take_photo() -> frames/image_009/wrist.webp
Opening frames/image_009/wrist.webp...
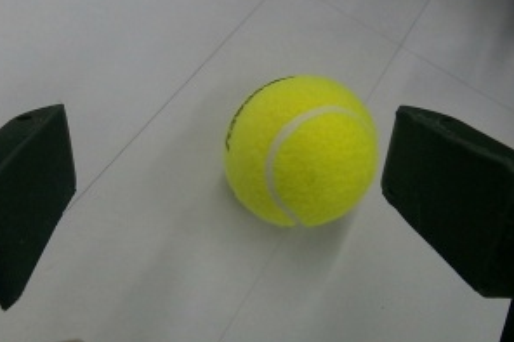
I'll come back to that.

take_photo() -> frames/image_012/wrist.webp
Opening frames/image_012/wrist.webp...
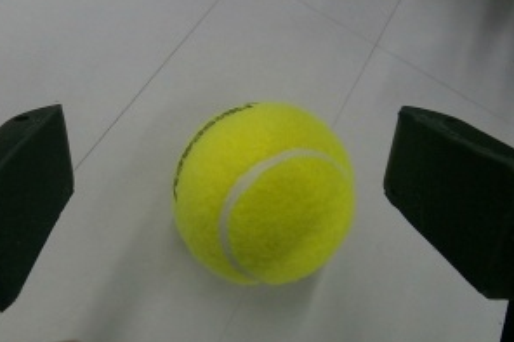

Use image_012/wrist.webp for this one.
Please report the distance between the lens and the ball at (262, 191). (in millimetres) 113 mm
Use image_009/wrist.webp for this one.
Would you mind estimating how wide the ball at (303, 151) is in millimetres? 61 mm
